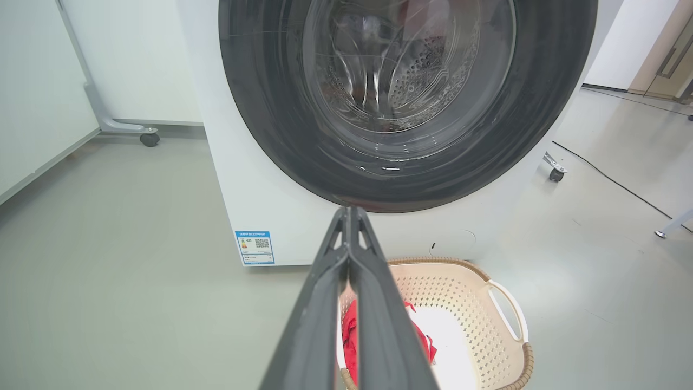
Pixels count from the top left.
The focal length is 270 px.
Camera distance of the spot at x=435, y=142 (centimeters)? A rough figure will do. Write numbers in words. Forty-five centimetres.
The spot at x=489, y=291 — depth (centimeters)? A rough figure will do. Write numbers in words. Forty-eight centimetres.
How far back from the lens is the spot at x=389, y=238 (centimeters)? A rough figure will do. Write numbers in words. Fifty-nine centimetres.
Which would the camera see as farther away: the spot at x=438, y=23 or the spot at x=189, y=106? The spot at x=189, y=106.
